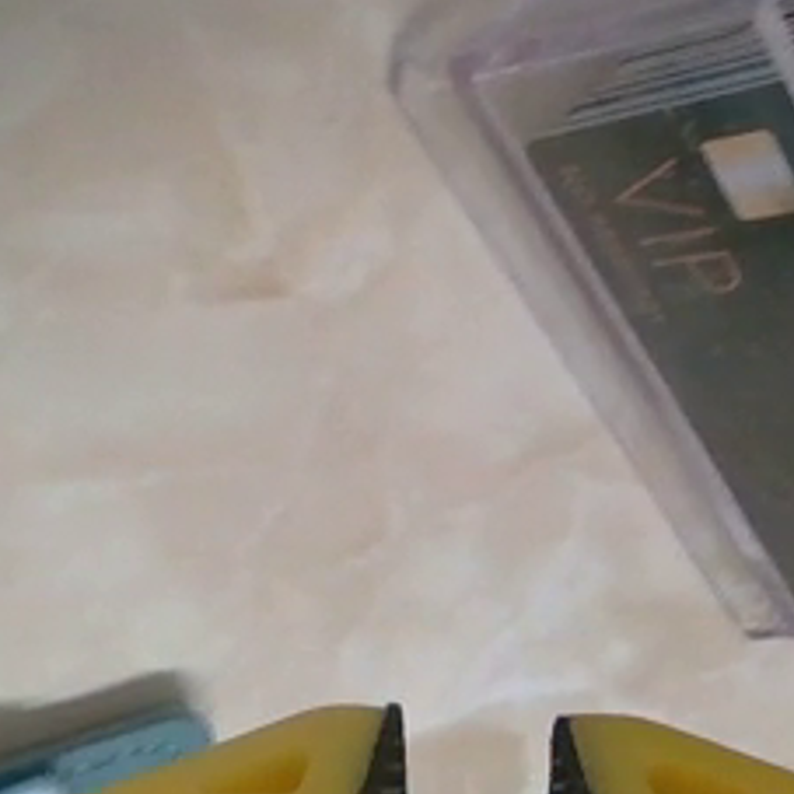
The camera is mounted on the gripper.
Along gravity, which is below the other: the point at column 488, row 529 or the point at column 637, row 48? point at column 488, row 529
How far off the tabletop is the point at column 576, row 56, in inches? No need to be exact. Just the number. 1
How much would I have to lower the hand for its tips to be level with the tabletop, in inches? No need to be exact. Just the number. 3
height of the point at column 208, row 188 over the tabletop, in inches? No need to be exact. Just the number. 0
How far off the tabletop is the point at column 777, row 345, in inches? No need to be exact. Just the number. 1
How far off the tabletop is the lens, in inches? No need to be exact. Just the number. 6
